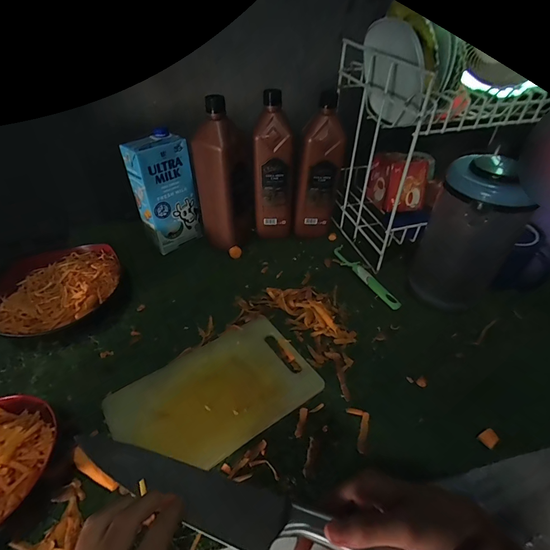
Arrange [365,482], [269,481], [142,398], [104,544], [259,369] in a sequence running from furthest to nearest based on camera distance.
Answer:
[259,369], [142,398], [269,481], [365,482], [104,544]

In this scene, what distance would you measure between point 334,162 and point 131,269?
417 mm

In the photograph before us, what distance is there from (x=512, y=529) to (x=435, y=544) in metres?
1.088

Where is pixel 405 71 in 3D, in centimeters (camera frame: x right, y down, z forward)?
(18.6, -29.0, 48.4)

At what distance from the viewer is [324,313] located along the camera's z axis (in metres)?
0.519

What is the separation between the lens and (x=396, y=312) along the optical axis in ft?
1.802

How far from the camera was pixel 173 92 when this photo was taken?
129.2cm

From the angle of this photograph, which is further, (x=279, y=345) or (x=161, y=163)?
(x=161, y=163)

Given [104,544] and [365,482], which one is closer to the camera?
[104,544]

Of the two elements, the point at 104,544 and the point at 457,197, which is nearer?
the point at 104,544

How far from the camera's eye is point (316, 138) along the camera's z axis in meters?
0.567

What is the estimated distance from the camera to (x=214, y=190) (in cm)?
59.0

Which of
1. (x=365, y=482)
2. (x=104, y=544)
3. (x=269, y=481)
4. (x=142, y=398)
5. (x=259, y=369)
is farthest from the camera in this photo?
(x=259, y=369)

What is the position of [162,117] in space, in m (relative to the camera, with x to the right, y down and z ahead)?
(-0.435, -0.607, 1.310)

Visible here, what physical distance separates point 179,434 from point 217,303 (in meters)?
0.220

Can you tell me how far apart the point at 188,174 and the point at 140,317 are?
0.887ft

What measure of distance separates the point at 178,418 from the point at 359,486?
0.221m

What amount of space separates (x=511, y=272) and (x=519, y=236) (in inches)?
3.17

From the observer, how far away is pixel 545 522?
91.0 cm

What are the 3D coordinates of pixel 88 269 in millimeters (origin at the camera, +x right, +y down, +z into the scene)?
(-293, -8, 534)

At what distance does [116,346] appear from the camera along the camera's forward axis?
0.496m

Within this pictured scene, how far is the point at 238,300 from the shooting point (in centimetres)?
56.2

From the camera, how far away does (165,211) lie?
0.615 meters
